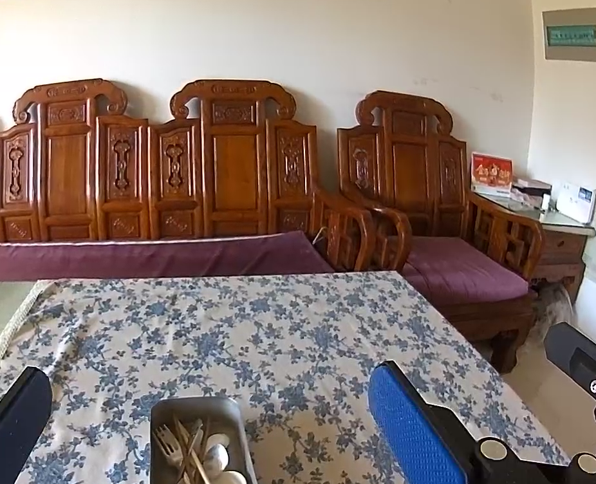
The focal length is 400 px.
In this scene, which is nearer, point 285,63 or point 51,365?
point 51,365

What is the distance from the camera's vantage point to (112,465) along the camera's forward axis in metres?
0.421

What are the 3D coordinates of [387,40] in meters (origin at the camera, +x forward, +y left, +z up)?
(1.669, -0.463, 0.932)

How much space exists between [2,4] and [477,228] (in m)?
2.439

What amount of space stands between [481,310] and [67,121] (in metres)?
1.781

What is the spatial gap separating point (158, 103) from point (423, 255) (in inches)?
49.11

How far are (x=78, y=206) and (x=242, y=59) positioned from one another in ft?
3.072

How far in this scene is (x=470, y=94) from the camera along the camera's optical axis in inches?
72.52

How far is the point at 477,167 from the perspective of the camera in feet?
6.202

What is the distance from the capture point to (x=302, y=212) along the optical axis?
66.55 inches

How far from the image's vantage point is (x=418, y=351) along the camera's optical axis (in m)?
0.765

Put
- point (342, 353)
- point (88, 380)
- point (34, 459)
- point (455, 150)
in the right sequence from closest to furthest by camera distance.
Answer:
1. point (34, 459)
2. point (88, 380)
3. point (342, 353)
4. point (455, 150)

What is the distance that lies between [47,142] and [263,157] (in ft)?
3.037

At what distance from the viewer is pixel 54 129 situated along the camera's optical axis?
4.530ft

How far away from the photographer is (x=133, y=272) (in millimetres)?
1215

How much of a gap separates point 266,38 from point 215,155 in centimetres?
56.7

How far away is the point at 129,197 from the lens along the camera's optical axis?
1500mm

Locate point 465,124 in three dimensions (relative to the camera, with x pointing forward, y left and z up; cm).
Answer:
(188.3, -89.5, 60.1)

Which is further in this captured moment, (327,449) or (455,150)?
(455,150)

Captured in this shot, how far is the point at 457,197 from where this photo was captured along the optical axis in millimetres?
1868

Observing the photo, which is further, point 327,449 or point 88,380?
point 88,380

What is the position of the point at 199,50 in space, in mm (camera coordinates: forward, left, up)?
(1496, 378, 813)

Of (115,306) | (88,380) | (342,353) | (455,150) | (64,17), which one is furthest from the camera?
(455,150)
